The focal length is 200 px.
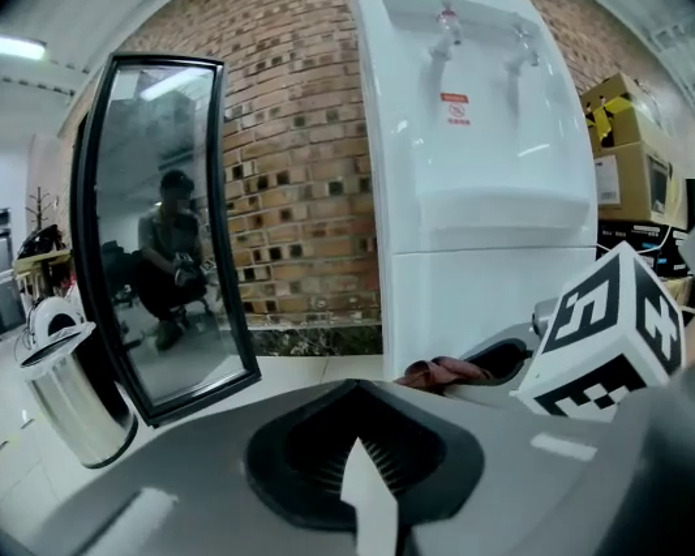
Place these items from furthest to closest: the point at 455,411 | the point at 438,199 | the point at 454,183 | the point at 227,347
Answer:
the point at 227,347, the point at 454,183, the point at 438,199, the point at 455,411

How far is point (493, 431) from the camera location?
0.05 metres

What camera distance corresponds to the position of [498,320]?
183 mm

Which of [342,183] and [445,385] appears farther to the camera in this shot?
[342,183]

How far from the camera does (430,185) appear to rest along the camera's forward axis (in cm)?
16.6

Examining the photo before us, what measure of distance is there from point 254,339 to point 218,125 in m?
0.72

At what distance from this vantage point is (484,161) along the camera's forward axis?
0.18 metres

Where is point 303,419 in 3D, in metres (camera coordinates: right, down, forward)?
(-0.017, 0.053, 0.063)

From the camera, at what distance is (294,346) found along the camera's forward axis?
686 millimetres

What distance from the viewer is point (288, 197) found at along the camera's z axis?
0.59 metres

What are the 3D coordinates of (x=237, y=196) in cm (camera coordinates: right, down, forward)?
(-37.9, -28.3, 60.7)

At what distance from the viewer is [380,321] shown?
64.1 centimetres

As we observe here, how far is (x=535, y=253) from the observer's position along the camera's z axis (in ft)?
0.53

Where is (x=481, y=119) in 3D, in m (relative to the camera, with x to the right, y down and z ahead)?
(0.155, -0.187, 0.165)

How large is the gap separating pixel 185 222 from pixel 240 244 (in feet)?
0.76

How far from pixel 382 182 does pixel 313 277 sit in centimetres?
49.4

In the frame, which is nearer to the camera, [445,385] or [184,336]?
[445,385]

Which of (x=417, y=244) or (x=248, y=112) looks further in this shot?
(x=248, y=112)

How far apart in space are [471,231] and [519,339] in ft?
0.36

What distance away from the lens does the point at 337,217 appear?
1.939 feet

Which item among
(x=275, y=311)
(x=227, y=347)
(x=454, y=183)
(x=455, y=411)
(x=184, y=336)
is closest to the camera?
(x=455, y=411)

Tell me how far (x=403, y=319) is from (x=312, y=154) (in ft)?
1.91

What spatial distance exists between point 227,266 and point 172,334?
233 mm
